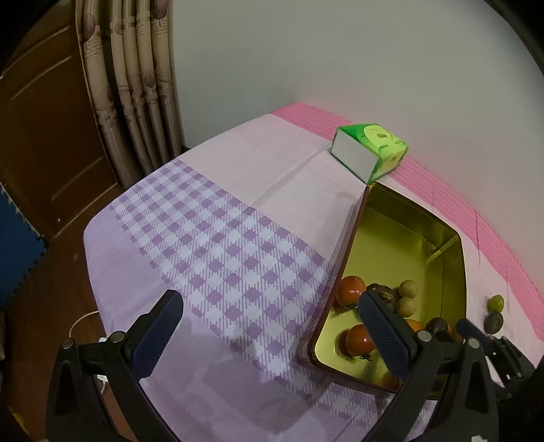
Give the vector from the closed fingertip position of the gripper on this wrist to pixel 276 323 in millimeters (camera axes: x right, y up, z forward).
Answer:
(6, -53, 53)

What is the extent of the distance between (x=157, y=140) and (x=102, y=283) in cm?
94.1

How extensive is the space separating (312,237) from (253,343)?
0.136m

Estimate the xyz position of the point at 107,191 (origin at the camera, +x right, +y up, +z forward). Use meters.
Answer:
(-0.952, 0.228, 0.936)

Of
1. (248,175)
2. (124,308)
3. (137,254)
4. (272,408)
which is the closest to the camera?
(272,408)

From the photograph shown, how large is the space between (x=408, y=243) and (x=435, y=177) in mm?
278

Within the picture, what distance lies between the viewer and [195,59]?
1.923 ft

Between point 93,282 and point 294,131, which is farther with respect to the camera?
point 294,131

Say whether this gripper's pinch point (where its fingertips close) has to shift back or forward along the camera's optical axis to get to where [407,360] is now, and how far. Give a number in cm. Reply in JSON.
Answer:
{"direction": "back", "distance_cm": 7.7}

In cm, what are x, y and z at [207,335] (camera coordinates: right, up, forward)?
(-5.8, -9.7, 17.0)

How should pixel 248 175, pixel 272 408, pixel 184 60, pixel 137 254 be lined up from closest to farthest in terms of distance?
pixel 272 408, pixel 137 254, pixel 248 175, pixel 184 60

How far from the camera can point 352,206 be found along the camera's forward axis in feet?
0.929

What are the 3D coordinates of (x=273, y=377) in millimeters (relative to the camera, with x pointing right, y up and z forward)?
(3, -132, 154)

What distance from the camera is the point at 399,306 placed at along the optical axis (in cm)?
18.7

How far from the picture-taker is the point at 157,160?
95.9 cm

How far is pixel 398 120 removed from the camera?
37.3cm

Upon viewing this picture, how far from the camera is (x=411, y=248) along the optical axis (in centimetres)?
25.0

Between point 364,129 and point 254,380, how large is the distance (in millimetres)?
397

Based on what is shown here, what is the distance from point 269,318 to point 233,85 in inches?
28.37

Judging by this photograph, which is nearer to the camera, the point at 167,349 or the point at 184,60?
the point at 167,349

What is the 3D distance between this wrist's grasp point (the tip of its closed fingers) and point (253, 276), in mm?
80

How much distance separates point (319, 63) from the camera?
0.391 meters

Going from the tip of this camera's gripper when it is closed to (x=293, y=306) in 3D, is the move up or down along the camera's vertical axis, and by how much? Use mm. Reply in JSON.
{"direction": "down", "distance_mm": 40}

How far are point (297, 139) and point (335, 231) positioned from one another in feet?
0.700

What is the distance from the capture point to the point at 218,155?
32.0 centimetres

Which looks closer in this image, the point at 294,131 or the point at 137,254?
the point at 137,254

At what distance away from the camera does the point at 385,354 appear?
0.070 metres
